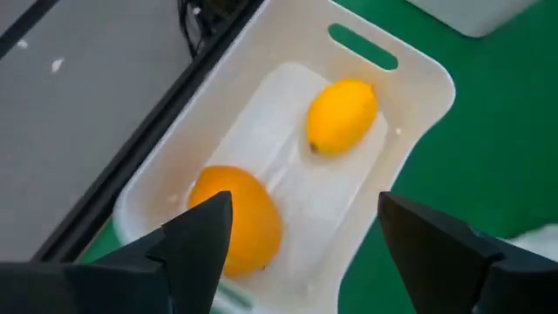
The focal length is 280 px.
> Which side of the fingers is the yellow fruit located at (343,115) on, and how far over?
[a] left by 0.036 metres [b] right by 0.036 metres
[b]
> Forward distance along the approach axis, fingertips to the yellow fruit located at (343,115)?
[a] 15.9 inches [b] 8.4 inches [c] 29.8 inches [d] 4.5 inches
[d]
